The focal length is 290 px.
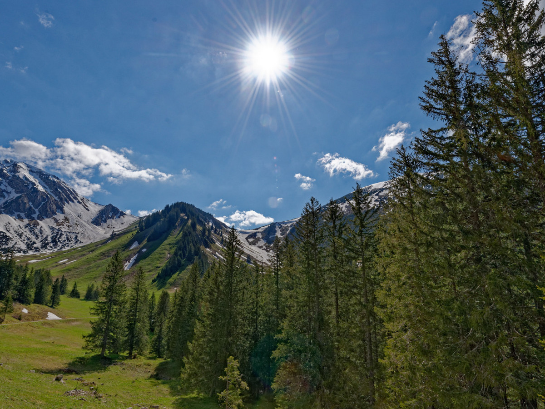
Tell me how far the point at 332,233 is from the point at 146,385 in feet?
106

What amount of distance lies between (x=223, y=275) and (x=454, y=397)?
1101 inches

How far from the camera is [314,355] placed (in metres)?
23.5

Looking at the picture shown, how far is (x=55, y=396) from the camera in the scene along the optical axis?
919 inches

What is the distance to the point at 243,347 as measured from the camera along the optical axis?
3321 cm

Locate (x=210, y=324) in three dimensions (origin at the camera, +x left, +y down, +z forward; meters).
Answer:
(7.31, 14.47, 33.61)

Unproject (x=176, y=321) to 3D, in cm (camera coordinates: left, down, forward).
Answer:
(1849, 2292, 5489)

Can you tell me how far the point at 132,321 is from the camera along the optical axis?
182 feet

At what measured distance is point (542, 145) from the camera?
481 inches

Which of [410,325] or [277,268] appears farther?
[277,268]

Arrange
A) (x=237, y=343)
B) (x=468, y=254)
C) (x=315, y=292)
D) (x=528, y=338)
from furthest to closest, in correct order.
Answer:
(x=237, y=343) > (x=315, y=292) > (x=468, y=254) > (x=528, y=338)

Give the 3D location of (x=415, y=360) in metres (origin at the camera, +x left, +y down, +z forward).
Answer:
(-7.62, 8.32, 14.59)

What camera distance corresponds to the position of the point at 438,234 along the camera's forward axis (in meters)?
15.1

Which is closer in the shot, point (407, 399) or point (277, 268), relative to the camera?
point (407, 399)

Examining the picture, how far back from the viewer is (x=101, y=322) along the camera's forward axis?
161 feet

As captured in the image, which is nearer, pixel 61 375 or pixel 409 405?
pixel 409 405

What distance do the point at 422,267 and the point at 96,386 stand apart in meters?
34.5

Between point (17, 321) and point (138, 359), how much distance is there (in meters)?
41.2

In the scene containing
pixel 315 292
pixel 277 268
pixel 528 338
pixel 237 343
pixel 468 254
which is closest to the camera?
pixel 528 338

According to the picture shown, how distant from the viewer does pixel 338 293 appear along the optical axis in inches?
1008

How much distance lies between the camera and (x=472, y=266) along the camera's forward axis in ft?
41.9

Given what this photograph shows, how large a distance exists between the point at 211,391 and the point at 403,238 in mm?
27793

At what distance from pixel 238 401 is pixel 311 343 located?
729 cm
